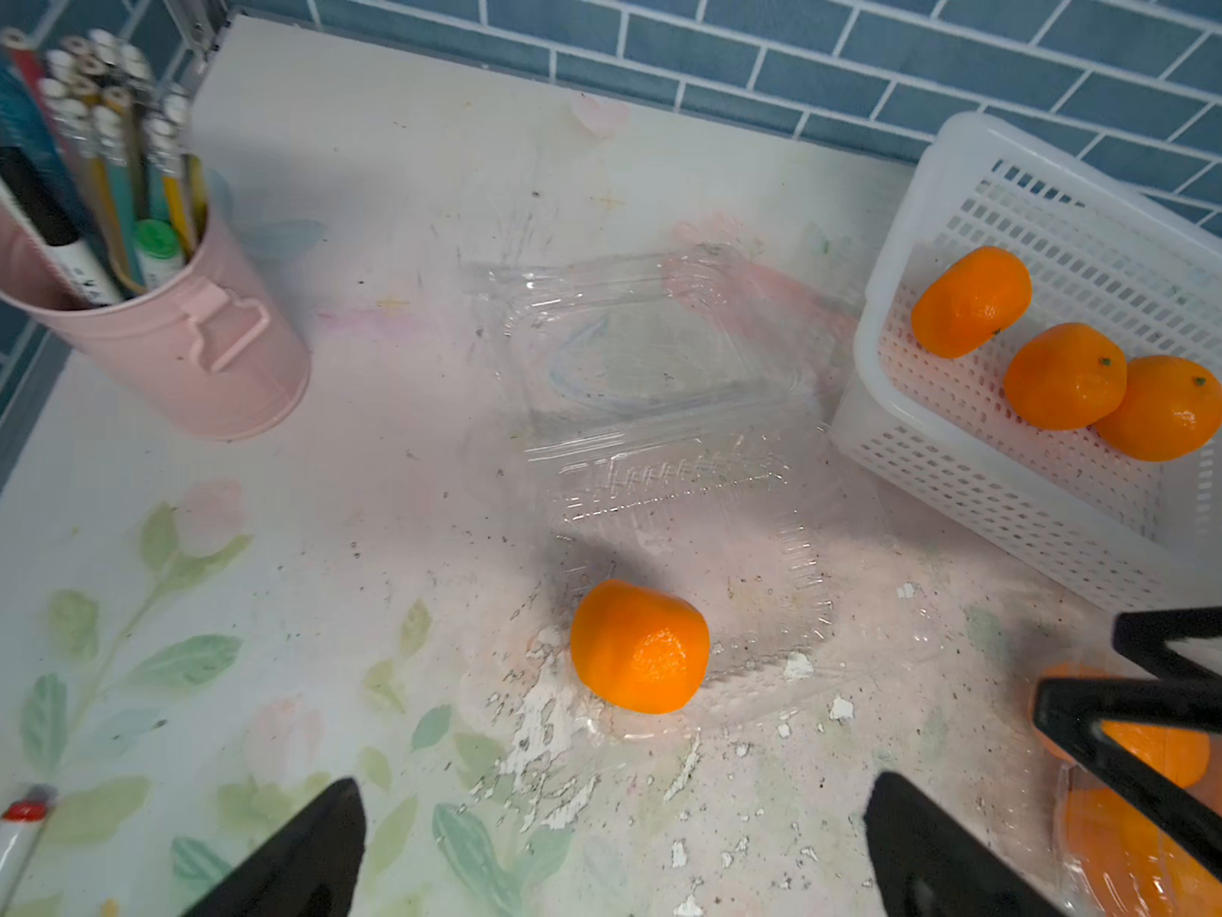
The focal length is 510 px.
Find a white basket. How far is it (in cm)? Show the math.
Location: (1089, 221)
Edge pixels: (1051, 578), (1208, 233)
Size in pixels = sqrt((1208 - 1051)^2 + (578 - 233)^2) = 379 px
Real size ≈ 25.5 cm
Depth = focal length * real size / size in pixels = 510 * 25.5 / 379 = 34.3 cm
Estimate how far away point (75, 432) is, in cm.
31.3
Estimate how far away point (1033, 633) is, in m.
0.36
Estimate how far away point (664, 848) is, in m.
0.29
